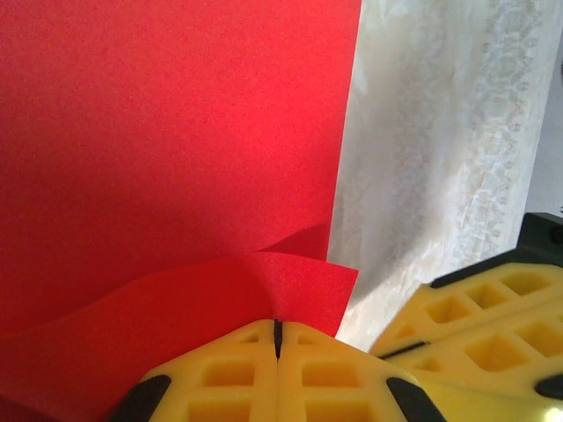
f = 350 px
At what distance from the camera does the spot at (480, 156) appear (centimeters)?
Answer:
23.7 cm
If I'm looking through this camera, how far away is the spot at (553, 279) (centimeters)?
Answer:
9.6 cm
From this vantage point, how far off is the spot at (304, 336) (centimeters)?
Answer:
8.1 cm
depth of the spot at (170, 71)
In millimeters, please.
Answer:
60 mm
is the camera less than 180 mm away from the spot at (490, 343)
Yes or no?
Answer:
Yes
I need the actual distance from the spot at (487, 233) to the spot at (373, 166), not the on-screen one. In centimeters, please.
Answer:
24.9 cm
